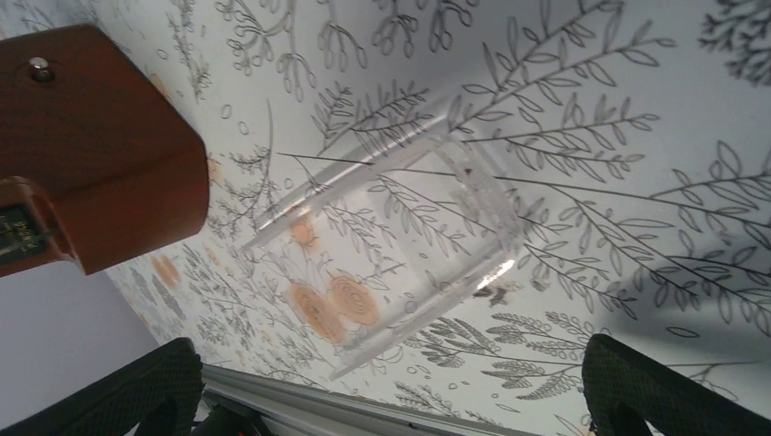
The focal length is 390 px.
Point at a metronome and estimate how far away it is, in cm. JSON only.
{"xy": [105, 174], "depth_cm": 16.8}
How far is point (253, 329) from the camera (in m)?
0.290
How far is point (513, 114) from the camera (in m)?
0.089
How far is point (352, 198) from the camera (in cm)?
14.0
